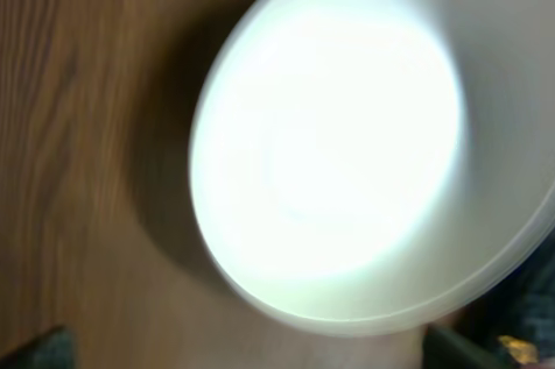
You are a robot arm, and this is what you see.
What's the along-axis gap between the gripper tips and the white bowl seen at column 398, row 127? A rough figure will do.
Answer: Close to 16 cm.
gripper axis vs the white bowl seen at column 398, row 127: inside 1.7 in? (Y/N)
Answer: N
